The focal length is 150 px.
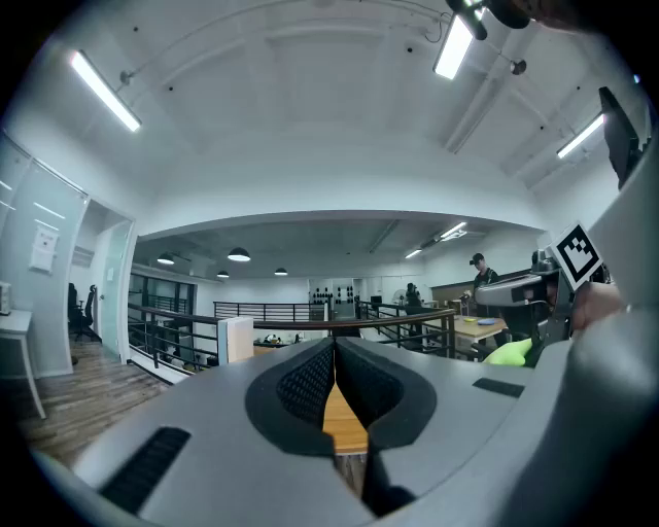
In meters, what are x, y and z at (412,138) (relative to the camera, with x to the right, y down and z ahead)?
(1.283, -1.942, 1.902)

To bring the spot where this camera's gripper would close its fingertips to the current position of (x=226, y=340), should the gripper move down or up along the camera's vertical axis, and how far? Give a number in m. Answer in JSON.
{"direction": "down", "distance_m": 0.423}

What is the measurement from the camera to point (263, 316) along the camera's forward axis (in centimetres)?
635.7

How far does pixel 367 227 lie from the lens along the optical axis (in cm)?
471.1

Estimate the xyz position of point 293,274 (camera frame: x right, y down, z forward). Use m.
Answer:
(-1.522, 0.536, 6.291)

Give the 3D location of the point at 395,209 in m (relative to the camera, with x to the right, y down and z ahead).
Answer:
(0.736, -0.589, 1.637)

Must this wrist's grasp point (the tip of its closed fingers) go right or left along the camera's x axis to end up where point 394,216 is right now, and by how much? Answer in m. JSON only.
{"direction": "right", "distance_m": 0.760}

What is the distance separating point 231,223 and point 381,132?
2516 mm

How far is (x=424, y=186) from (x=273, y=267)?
5955 millimetres

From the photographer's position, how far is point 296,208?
1629 millimetres

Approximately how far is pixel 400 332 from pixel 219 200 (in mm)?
3756

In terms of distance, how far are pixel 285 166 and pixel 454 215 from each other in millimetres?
2264

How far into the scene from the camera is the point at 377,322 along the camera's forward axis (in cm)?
140.5

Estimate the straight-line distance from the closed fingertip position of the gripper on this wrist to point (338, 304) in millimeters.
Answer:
7038

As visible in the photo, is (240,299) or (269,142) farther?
(240,299)

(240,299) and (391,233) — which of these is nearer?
(391,233)

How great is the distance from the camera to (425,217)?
5.733 feet

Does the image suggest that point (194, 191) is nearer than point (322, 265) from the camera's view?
Yes

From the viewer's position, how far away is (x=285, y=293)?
652.3 centimetres

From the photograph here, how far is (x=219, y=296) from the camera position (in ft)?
20.785

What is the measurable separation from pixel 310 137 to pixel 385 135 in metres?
1.123

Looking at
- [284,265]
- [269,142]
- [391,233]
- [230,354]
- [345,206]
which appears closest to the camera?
[230,354]

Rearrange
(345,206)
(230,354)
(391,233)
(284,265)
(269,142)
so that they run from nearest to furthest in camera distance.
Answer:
(230,354) < (345,206) < (269,142) < (391,233) < (284,265)

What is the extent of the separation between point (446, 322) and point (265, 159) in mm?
3122

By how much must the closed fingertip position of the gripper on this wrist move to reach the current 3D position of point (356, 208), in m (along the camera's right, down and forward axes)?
(0.274, -0.632, 1.522)

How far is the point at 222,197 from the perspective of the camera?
1.689 m

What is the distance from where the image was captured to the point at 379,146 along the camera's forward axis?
6.083 feet
